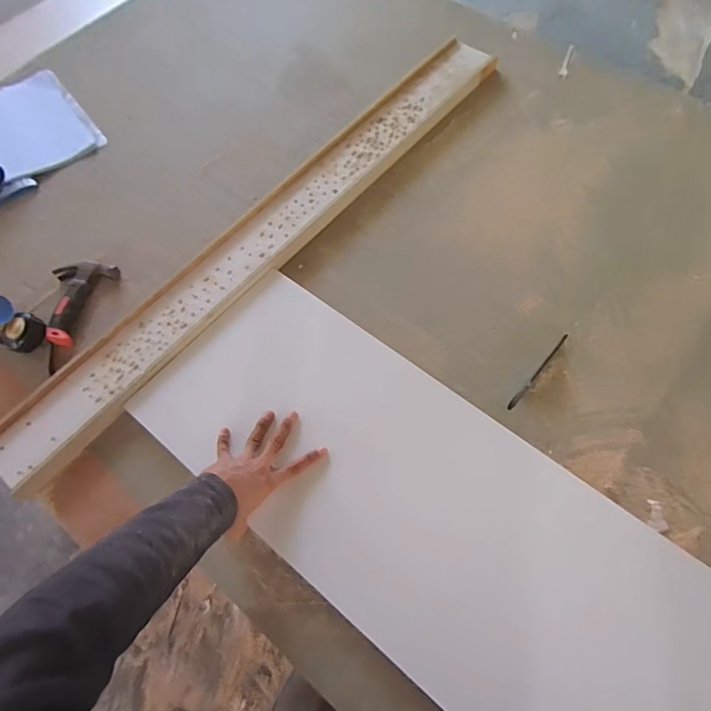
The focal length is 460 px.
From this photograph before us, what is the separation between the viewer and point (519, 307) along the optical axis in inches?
28.92

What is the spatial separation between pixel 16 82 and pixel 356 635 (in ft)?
4.202

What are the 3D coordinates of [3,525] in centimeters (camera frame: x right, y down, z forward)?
(-105.4, 51.5, 136.2)

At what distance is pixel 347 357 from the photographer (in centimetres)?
69.7

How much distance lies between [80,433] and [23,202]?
49.0cm

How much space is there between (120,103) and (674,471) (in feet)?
3.931

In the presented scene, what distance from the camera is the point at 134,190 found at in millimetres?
917

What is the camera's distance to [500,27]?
105.7 cm

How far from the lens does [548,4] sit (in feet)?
7.541

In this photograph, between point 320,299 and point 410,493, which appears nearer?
point 410,493

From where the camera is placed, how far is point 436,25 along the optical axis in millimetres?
1083

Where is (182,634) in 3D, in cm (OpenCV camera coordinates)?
(-48.0, 77.6, 122.7)

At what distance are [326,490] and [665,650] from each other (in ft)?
1.422

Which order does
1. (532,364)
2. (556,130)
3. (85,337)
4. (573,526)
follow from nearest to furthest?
1. (573,526)
2. (532,364)
3. (85,337)
4. (556,130)

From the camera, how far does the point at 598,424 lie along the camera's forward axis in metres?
0.639

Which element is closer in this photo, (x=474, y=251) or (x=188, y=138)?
(x=474, y=251)

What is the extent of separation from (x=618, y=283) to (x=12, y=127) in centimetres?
113.6

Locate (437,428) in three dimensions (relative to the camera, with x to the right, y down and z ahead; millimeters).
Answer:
(110, 101, 612)

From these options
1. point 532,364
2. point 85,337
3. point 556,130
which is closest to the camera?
point 532,364

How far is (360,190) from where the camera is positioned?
0.868 metres

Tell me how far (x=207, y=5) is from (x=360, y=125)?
0.502 meters

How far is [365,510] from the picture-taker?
594 mm

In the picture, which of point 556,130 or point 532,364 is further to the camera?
point 556,130
